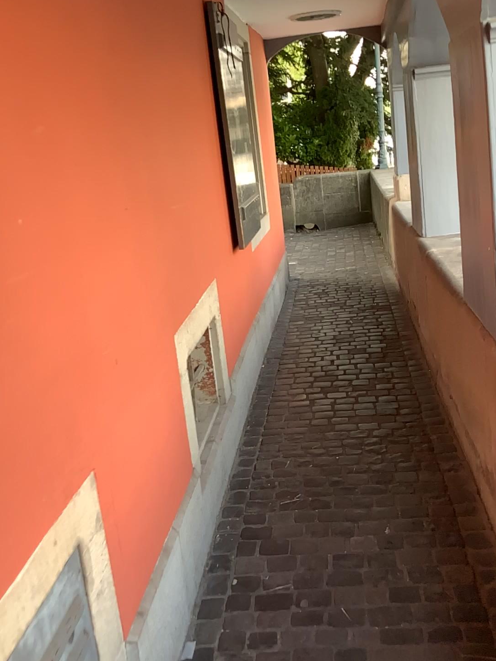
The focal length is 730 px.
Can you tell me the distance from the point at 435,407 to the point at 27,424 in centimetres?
264

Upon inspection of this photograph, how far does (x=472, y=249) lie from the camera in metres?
2.31

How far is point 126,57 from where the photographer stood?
218 cm

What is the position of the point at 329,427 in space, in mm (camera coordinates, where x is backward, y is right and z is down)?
(-3528, 391, 468)

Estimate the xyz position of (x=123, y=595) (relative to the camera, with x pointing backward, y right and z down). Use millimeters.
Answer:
(-1761, -295, 627)

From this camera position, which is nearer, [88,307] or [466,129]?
[88,307]

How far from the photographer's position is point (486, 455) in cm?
243

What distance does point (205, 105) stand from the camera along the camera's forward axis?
339cm

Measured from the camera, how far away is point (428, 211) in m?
4.25

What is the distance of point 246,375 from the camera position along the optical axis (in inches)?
171

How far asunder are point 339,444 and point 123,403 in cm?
165

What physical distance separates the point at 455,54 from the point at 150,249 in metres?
1.13

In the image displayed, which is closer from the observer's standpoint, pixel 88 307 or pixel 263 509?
pixel 88 307

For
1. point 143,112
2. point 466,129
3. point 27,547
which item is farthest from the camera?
point 143,112

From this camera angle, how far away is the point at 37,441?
1.36 m

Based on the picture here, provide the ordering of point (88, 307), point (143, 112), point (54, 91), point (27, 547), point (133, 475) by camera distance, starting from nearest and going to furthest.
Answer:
point (27, 547) < point (54, 91) < point (88, 307) < point (133, 475) < point (143, 112)

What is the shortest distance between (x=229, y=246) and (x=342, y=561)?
6.20ft

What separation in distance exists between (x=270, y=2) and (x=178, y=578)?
363 centimetres

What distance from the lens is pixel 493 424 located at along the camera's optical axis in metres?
2.29

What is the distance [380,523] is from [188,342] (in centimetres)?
97

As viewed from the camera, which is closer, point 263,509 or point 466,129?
point 466,129

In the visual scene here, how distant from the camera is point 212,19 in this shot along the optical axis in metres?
3.65

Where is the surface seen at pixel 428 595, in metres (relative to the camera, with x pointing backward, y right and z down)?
(-2.24, 0.55, 0.81)
